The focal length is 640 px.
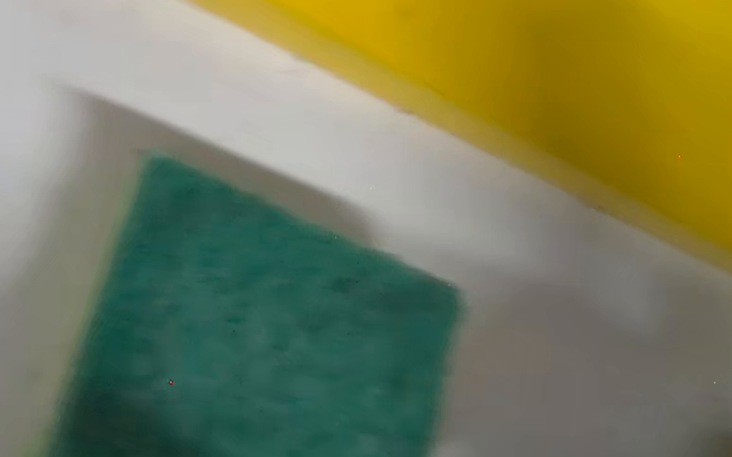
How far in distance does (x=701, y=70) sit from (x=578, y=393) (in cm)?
12.2

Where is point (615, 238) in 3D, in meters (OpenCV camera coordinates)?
(0.075, 0.003, 0.238)

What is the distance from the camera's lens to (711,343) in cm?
27.4

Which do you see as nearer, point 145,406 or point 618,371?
point 145,406

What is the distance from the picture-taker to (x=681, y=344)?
0.849ft

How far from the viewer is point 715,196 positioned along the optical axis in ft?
0.86

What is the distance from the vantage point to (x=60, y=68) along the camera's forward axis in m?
0.11

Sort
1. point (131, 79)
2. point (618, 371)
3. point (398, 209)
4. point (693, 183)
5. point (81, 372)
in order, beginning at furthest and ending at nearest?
1. point (693, 183)
2. point (618, 371)
3. point (398, 209)
4. point (131, 79)
5. point (81, 372)

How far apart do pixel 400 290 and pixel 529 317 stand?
0.263 feet

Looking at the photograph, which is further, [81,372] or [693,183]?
[693,183]

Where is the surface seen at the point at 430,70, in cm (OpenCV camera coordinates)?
(1.3, -3.5, 16.4)

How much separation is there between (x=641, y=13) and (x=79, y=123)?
195mm

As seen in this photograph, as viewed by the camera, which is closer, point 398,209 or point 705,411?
point 398,209

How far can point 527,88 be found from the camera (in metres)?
0.19

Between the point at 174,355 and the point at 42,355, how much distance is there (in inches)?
0.98

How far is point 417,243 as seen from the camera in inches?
6.72

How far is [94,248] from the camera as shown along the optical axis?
110 millimetres

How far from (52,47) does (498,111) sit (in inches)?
4.53

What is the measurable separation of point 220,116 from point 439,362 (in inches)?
2.53

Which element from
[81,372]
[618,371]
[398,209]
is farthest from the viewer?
[618,371]

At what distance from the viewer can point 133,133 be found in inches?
4.63

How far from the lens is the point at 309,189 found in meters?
0.15

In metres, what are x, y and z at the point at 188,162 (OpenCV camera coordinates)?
(-0.036, -0.013, 0.126)
